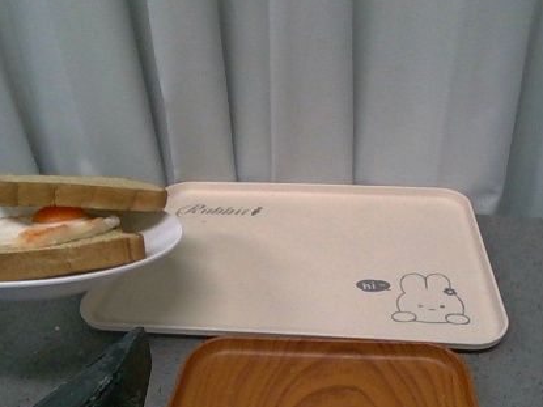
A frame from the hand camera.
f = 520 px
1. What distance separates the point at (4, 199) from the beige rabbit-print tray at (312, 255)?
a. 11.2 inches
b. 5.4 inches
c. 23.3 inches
a.
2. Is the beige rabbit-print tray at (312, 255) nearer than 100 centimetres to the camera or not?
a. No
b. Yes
b.
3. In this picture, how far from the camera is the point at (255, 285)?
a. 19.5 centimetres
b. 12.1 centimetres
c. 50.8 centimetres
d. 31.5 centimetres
c.
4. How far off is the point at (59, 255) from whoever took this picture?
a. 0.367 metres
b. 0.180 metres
a.
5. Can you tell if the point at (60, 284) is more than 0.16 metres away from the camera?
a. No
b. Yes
b.
